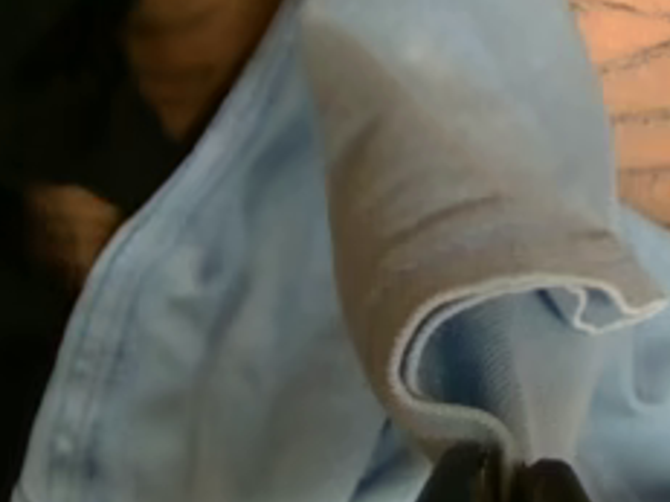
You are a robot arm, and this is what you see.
Depth check: which is nearer the camera, point [317, 439] or point [413, 297]? Tell me briefly. Measured from the camera, the closer of point [317, 439] and point [413, 297] is point [413, 297].
How far is point [253, 410] to point [189, 413]? Tell me briefly. The real-world distance between point [253, 410] and point [189, 413] is approximately 1.5 cm.
Distance from point [117, 18] to point [497, 488]? Tell me briefly. Measured in 3D, the distance from point [497, 488] to point [117, 18] is 14.2 cm.
Determine the additional camera distance of point [117, 18] over point [497, 488]. Tell me briefly. The difference in camera distance, point [117, 18] minus point [497, 488], is 10.7 cm.
the depth at point [245, 367]? Tell me briefly. The range from the camera to point [245, 367] is 22.0 cm.
Determine whether point [253, 410] is positioned at a distance of less than 11 cm from the camera. Nope.
